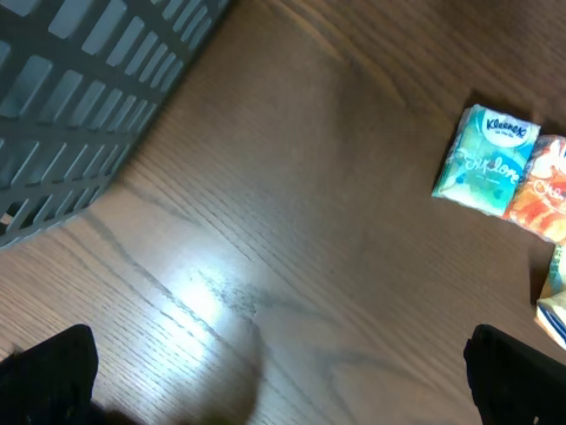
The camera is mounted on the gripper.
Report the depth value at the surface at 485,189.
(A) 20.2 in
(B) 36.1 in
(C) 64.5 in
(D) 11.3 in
(D) 11.3 in
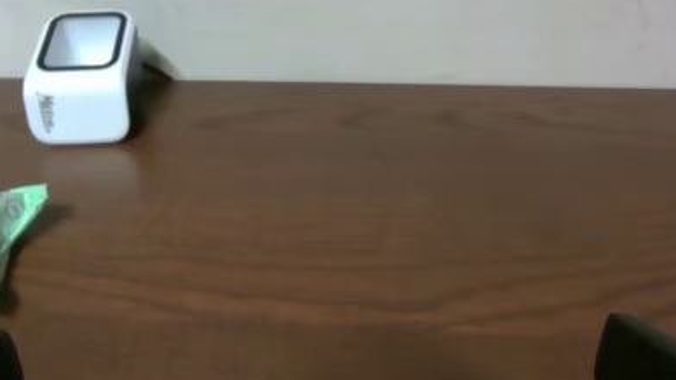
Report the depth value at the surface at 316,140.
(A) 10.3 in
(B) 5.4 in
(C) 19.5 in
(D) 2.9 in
(C) 19.5 in
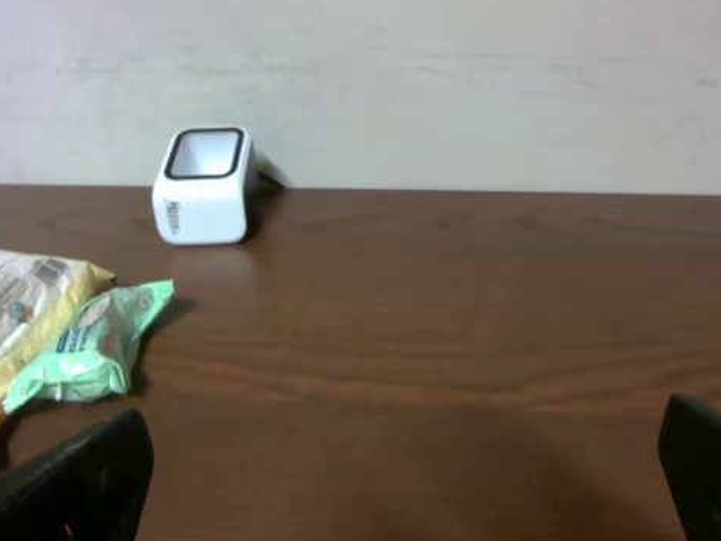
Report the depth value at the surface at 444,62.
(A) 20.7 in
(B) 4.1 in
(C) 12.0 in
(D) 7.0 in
(A) 20.7 in
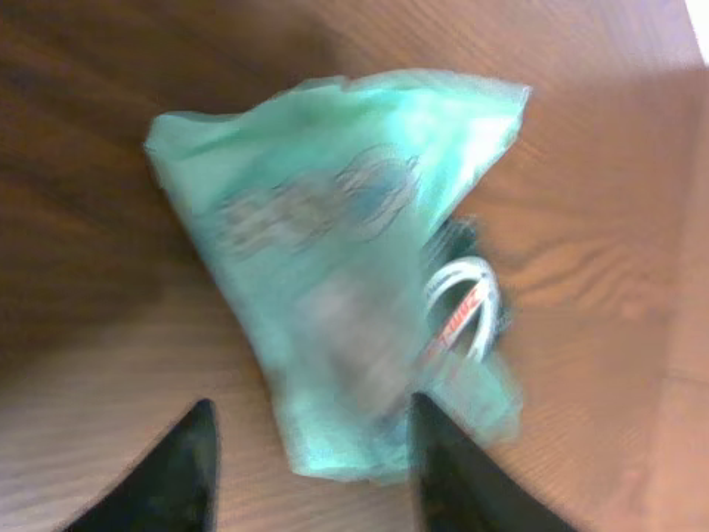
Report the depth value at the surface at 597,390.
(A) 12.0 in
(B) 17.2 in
(B) 17.2 in
